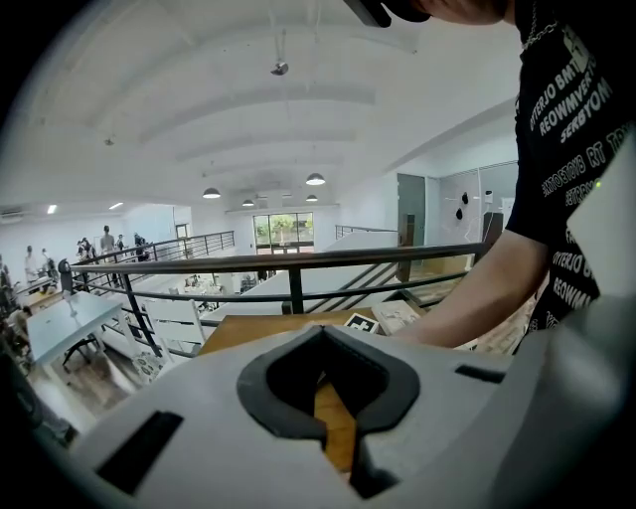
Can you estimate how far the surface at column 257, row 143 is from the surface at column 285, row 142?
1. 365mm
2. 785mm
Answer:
2. 785mm
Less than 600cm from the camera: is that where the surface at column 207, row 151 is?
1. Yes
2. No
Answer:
1. Yes
